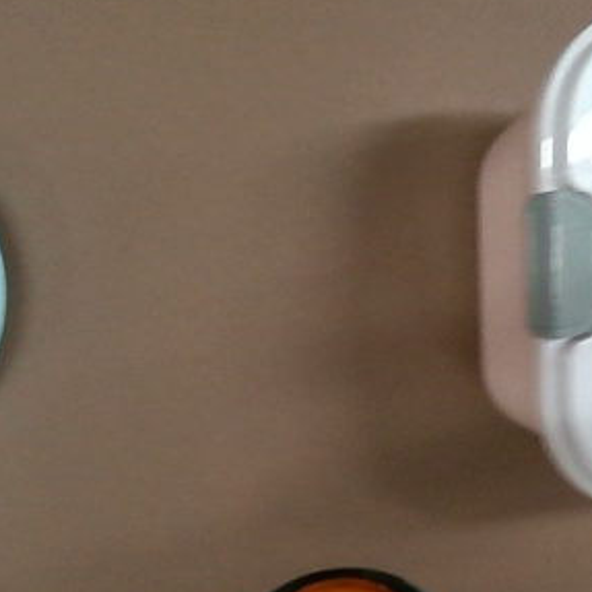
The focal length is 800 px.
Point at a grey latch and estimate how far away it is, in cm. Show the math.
Pixel: (564, 217)
Opposite edges: (566, 188), (569, 337)
Apparent span = √((569 − 566)² + (337 − 188)²) = 149 px
Actual span ≈ 6.6 cm
Distance from the camera = focal length × actual span ÷ apparent span = 800 × 6.6 ÷ 149 = 35.4 cm
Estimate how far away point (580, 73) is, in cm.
35.0
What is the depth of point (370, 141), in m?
0.481
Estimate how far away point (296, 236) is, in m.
0.475
